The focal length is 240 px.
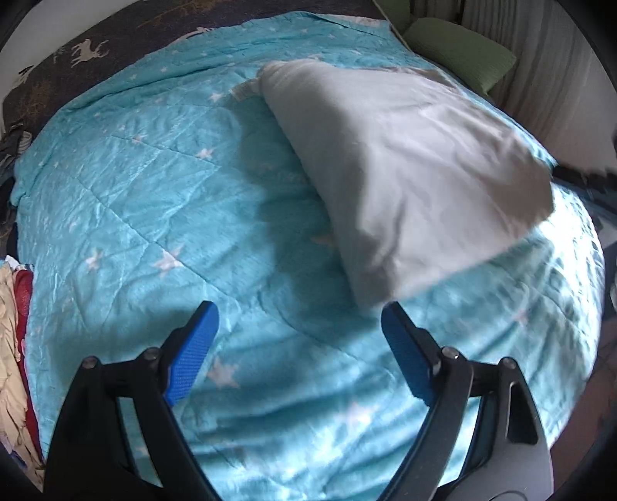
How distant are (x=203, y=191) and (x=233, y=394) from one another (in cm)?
15.0

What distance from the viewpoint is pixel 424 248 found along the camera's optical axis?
3.91 inches

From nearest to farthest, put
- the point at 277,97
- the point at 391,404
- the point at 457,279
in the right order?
the point at 391,404, the point at 457,279, the point at 277,97

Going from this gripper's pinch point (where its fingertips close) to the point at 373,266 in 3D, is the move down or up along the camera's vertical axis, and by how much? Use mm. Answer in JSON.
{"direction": "up", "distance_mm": 24}

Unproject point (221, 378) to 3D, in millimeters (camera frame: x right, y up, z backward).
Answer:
(-43, -75, -110)

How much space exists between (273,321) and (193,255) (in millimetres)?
72

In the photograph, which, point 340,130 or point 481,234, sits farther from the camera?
point 340,130

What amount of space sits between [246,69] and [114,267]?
0.376m

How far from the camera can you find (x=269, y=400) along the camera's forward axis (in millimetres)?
103

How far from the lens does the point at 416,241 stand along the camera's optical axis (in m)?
0.100

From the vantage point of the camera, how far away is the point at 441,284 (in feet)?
0.416

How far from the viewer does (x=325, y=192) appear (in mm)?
148

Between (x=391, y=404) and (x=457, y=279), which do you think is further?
(x=457, y=279)

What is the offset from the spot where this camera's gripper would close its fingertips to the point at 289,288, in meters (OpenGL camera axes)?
(-0.005, 0.009, -0.005)

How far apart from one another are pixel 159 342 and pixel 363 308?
4.83 inches

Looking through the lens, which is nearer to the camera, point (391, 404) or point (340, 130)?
point (391, 404)

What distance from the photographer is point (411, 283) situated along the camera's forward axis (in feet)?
0.311

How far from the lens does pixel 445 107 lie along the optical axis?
13.8 centimetres

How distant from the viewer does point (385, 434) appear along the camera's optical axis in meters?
0.087

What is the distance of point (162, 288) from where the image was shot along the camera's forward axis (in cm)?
13.8

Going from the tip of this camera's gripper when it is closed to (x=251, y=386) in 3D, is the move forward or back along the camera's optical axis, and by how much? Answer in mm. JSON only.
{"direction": "back", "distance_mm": 23}

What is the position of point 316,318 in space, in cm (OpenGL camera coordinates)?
(1.0, -4.1, -12.6)

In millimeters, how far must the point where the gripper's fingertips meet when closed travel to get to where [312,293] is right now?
11

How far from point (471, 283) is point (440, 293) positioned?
27 mm

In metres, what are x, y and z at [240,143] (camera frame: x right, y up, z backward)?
(-0.056, 0.097, -0.211)

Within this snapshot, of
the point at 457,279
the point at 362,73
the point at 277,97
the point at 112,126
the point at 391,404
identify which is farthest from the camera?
the point at 112,126

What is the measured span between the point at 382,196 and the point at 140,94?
750 millimetres
